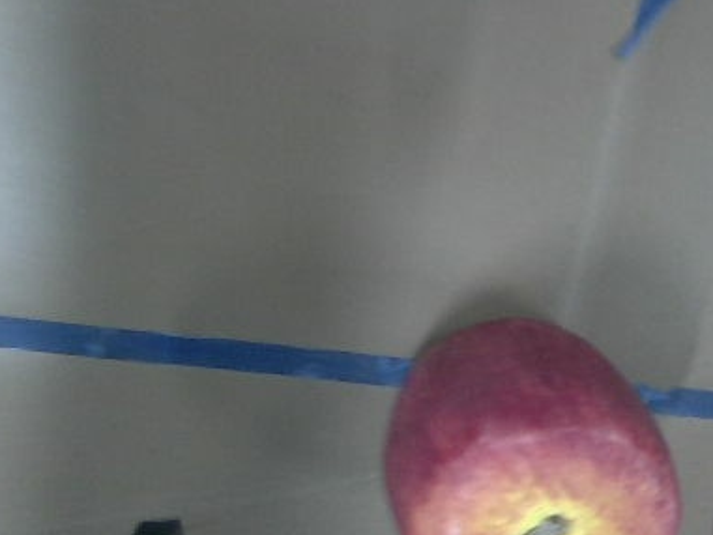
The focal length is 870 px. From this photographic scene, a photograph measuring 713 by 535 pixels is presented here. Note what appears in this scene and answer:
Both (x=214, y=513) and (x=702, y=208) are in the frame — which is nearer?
(x=702, y=208)

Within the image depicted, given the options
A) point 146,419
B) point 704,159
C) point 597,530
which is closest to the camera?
point 597,530

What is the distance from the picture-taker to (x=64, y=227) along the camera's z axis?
23.8 centimetres

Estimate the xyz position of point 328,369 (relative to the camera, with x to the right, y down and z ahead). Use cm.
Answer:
(-0.8, 3.0, 25.8)

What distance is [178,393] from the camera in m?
0.26

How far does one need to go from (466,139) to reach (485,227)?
0.086 feet

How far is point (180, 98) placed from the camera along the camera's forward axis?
0.23 m

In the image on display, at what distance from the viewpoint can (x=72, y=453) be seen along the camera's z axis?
0.27 m

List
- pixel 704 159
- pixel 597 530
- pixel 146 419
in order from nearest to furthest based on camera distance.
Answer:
pixel 597 530 < pixel 704 159 < pixel 146 419

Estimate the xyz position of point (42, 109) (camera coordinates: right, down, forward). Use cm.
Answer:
(-8.2, -4.1, 22.6)

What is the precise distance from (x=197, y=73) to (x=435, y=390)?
10.2cm

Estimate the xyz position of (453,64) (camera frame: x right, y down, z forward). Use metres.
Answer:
(0.026, -0.053, 0.226)

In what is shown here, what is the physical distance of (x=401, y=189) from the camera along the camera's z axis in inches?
9.38

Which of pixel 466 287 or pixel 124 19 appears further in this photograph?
pixel 466 287

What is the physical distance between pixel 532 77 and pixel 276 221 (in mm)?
80

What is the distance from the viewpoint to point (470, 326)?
0.822 ft

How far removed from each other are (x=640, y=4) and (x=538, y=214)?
0.06m

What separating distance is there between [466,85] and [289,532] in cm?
15.0

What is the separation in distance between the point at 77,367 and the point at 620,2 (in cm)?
18.1

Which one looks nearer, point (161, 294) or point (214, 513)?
point (161, 294)

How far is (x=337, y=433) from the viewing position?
0.27 metres

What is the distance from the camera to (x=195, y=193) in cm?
23.6

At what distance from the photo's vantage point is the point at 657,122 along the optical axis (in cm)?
23.4
